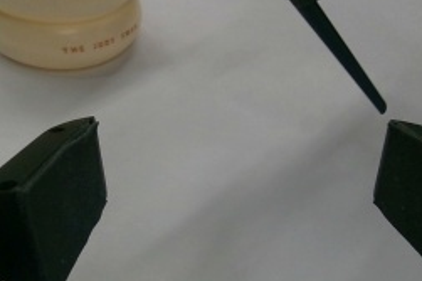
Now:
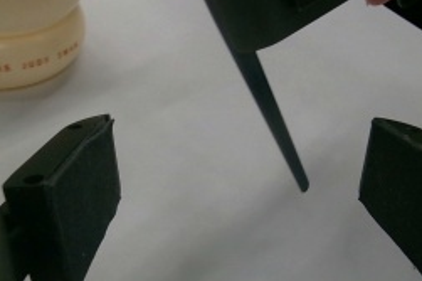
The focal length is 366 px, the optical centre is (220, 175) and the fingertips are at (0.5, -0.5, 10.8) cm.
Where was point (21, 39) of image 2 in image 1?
[91, 23]
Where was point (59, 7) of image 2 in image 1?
out of view
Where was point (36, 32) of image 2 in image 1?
[103, 16]
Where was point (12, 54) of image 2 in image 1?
[83, 37]
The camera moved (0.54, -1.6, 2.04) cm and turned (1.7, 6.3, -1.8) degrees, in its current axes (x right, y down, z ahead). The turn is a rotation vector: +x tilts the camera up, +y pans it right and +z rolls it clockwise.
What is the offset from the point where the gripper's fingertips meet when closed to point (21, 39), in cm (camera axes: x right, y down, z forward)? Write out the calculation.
Same point in image 1: (91, 23)
Lens distortion: small
Corrected for the turn = (91, 23) rotated by (-1.7, -6.3, 1.8) degrees = (51, 24)
Shift in x = 51 - 21 = 30 px
Pixels from centre = 51 - 220 = -169 px
Depth = (focal length × move right - pixels from centre × move ahead) / shift = (366 × 0.54 - (-169) × 2.04) / 30 = (197.64 - (-344.76)) / 30 = 542.4 / 30 = 18.1 cm
Right of the camera ≈ -10.0 cm
Down from the camera ≈ -6.8 cm
Offset = (right, down, depth) - fingertips = (-10.0, -6.8, 18.1) - (0.5, -0.5, 10.8) = (-10.5, -6.3, 7.3) cm
If I closed now, would that point be between the fingertips? no
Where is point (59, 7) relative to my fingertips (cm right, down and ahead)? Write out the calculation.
Same point in image 1: out of view, so can't triangulate
Depth by eye ≈ 18.1 cm
Right of the camera = (x - centre x) × depth / focal length = (59 - 220) × 18.1 / 366 = -8.0 cm
Down from the camera = (y - centre y) × depth / focal length = (7 - 175) × 18.1 / 366 = -8.3 cm
Offset = (right, down, depth) - fingertips = (-8.0, -8.3, 18.1) - (0.5, -0.5, 10.8) = (-8.5, -7.8, 7.3) cm
If I closed now, would that point be between the fingertips? no
